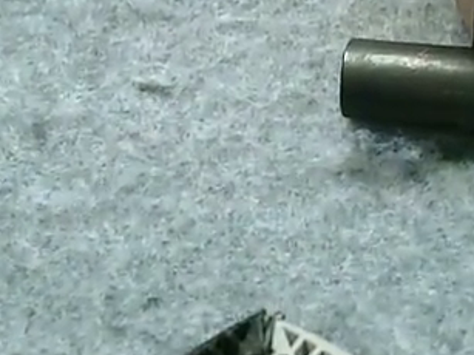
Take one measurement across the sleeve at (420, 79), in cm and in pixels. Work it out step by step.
Actual span ≈ 1.7 cm
Edge pixels: (417, 125), (423, 45)
Apparent span = sqrt((423 - 417)^2 + (125 - 45)^2) = 80 px
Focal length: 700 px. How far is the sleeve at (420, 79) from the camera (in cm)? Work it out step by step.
Distance = focal length * actual span / apparent span = 700 * 1.7 / 80 = 14.9 cm
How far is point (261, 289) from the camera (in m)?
0.160
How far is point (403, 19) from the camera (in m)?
0.170
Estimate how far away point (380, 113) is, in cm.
15.4
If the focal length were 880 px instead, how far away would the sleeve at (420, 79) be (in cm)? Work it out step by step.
Distance = focal length * actual span / apparent span = 880 * 1.7 / 80 = 18.7 cm
